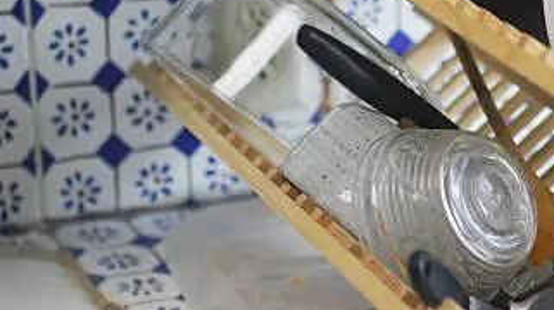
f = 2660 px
How far away from the viewer does the clear glass bowl at pixel [261, 47] sit? Reply in plain English.
192cm from the camera.
how far apart the clear glass bowl at pixel [261, 47] and the spot at pixel [394, 197]
Reply in plain English.
Roughly 35cm in a straight line.
What's the z-distance of the spot at pixel [45, 121] from the camera? Reply in plain English.
It's roughly 198cm from the lens.
Depth to the spot at pixel [515, 295], please. Reply in plain English.
The camera is 162cm from the spot at pixel [515, 295].
Of the spot at pixel [394, 197] and the spot at pixel [128, 204], which has the smaller depth? Reply in plain English.
It's the spot at pixel [394, 197].
